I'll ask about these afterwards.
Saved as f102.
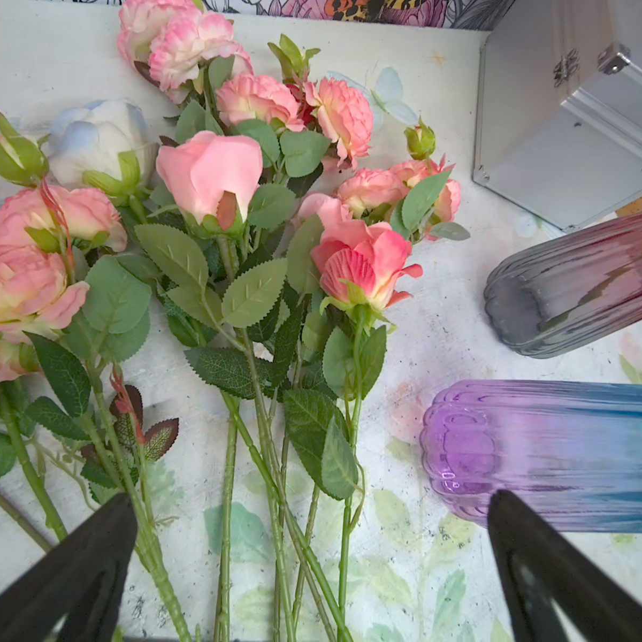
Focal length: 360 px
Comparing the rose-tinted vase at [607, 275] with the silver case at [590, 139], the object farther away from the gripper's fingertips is the silver case.
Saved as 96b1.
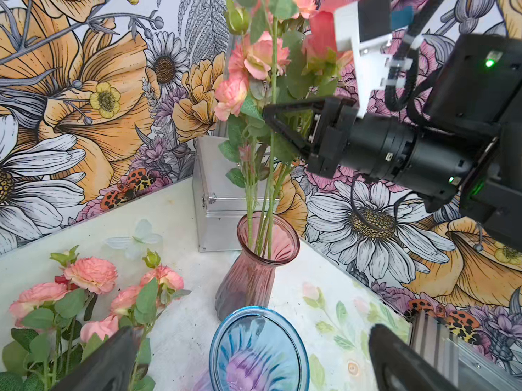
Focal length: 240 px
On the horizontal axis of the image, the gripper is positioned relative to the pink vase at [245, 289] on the right.
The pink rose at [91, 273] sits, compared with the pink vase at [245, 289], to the left in the photo.
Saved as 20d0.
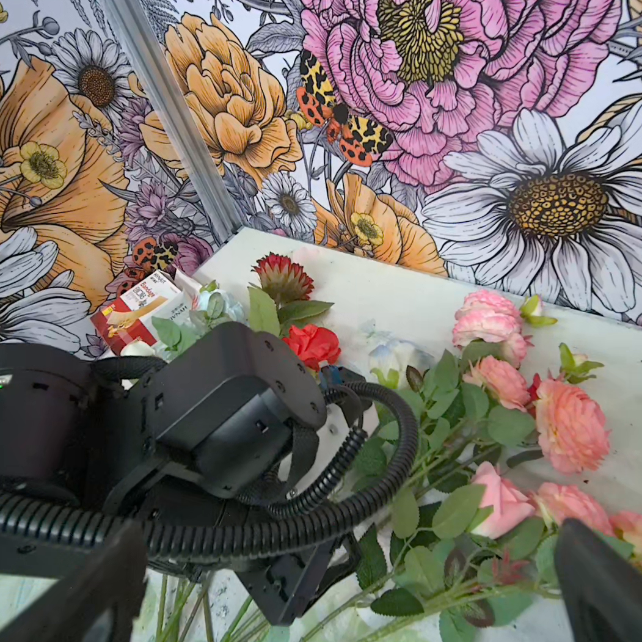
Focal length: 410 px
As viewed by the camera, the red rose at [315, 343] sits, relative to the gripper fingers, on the left.
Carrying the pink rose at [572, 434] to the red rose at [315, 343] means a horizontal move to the left in the frame.
